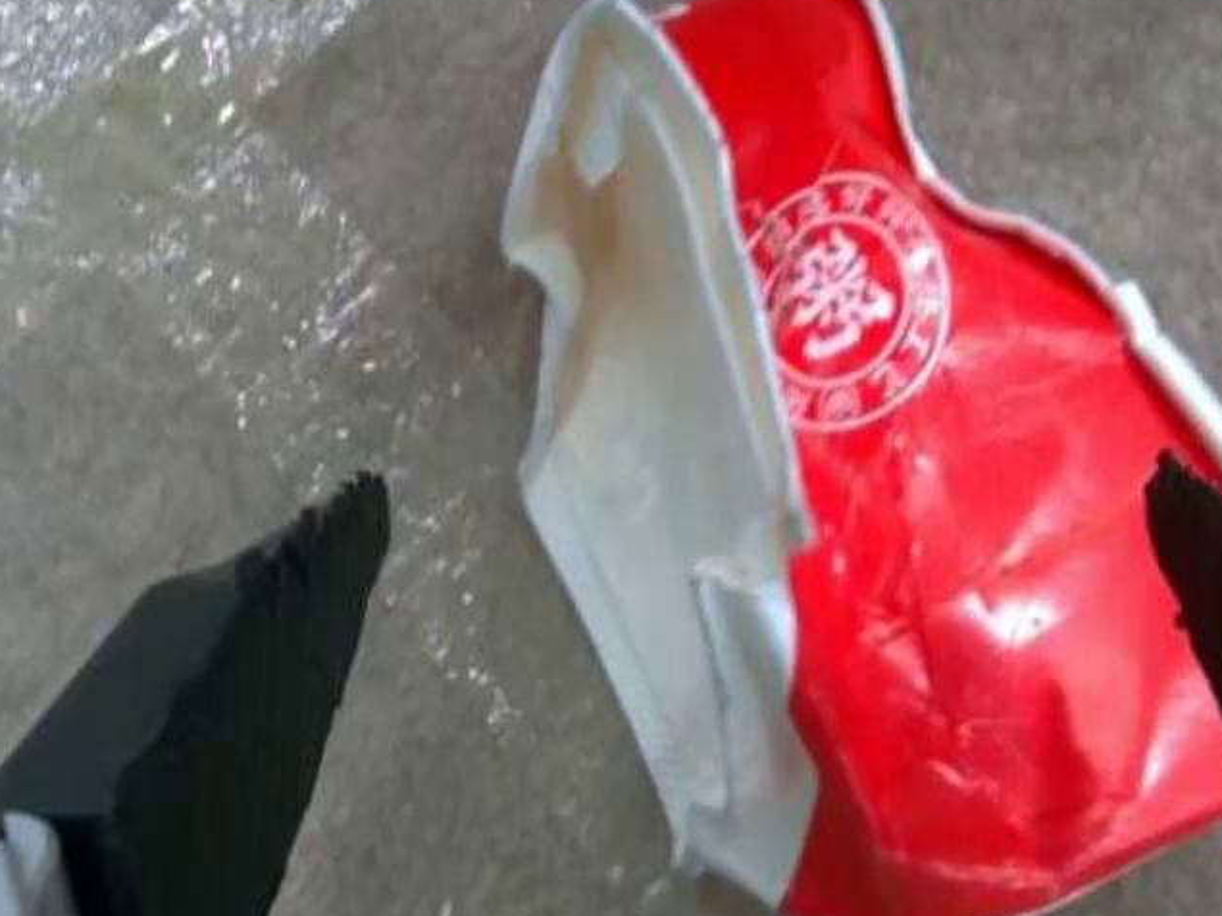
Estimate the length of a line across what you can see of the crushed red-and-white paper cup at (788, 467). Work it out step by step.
Real size ≈ 11.2 cm
Edge pixels: (554, 568), (1152, 311)
Size in pixels = √((1152 − 554)² + (568 − 311)²) = 651 px
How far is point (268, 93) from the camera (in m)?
0.230
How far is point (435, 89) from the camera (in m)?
0.227
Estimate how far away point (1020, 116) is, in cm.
21.7
